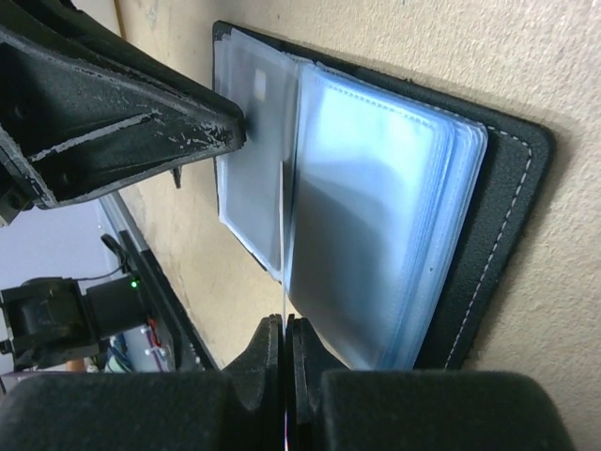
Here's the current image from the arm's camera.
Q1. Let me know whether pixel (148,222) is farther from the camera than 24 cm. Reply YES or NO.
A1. YES

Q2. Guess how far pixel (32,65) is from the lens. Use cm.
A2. 13.9 cm

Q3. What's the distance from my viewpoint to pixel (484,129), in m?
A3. 0.087 m

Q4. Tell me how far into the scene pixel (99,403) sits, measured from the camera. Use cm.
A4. 3.2 cm

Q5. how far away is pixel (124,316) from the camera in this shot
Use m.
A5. 0.456 m

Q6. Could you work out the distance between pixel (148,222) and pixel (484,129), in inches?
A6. 15.2 in

